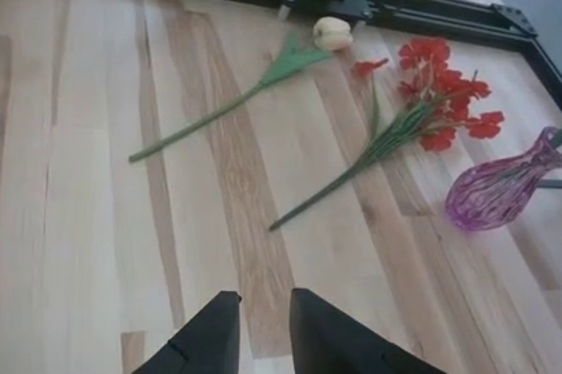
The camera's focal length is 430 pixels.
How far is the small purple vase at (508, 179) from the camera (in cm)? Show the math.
Real size ≈ 4.6 cm
Edges: (492, 161), (527, 202)
Size in pixels = √((527 − 492)² + (202 − 161)²) = 54 px
Distance from the camera = focal length × real size / size in pixels = 430 × 4.6 / 54 = 36.6 cm
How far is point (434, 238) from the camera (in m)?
0.406
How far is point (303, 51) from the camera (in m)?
0.471
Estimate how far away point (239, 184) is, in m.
0.368
